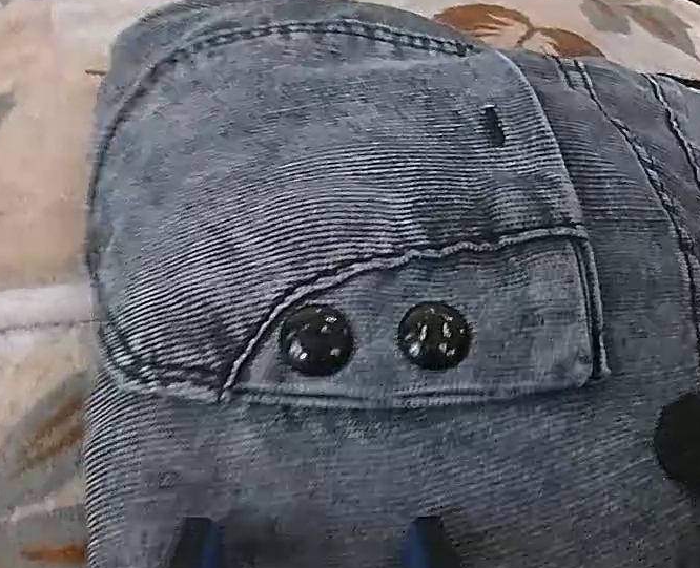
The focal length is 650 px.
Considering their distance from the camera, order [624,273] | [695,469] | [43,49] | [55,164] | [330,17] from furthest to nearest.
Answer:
[43,49]
[55,164]
[330,17]
[624,273]
[695,469]

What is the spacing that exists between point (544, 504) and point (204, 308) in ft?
0.26

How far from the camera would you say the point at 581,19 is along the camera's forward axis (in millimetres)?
419

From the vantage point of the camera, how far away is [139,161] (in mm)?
154

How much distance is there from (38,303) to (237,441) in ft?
0.30

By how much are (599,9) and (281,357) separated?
44.6 centimetres

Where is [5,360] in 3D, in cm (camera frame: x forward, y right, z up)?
(16.0, -9.5, -1.9)

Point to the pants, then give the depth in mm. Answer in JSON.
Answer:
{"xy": [415, 280], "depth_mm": 130}

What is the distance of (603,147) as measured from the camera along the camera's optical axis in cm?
15.4

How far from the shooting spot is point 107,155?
0.541ft

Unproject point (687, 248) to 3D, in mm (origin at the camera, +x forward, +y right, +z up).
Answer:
(149, 86, 11)

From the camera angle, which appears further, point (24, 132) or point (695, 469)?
point (24, 132)

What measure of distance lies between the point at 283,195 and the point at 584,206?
0.222 ft

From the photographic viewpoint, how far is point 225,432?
122 millimetres

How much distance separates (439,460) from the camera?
0.12 m

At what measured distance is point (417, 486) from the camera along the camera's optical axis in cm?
11.8

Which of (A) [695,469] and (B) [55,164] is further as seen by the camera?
(B) [55,164]

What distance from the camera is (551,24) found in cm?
39.5
